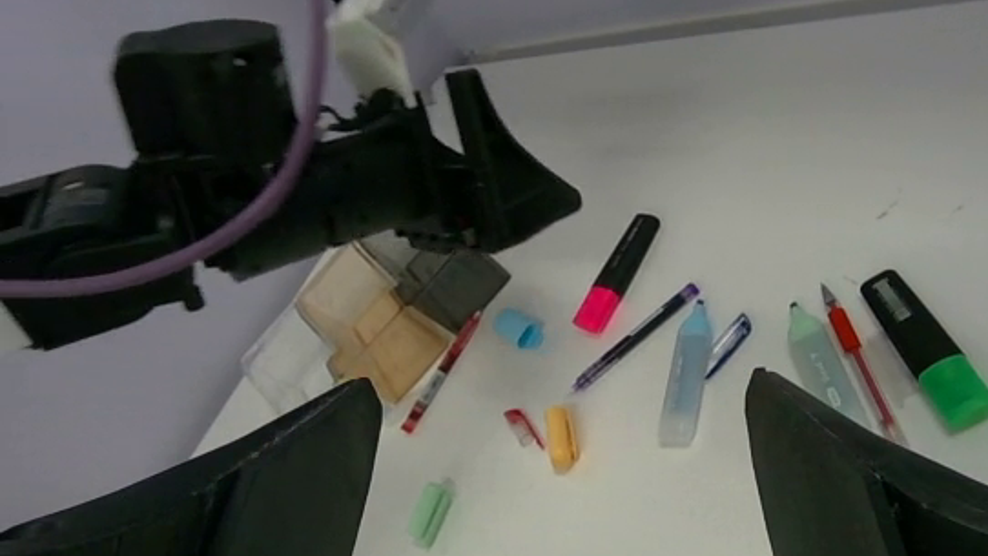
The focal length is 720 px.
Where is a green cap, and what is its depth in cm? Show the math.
Position in the image: (954, 387)
Edge pixels: (937, 361), (978, 422)
Size in the image = sqrt((978 - 937)**2 + (422 - 361)**2) = 73 px
Real size ~ 3.5 cm
Depth = focal length * real size / size in the image = 720 * 3.5 / 73 = 34.5 cm
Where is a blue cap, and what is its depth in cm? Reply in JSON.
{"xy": [520, 329], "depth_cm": 57.0}
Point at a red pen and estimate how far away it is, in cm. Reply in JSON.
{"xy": [848, 338], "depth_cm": 41.6}
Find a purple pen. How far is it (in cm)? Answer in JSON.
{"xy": [675, 305], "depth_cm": 50.7}
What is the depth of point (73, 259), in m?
0.31
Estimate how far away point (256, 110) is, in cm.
31.5
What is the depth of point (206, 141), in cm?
31.3
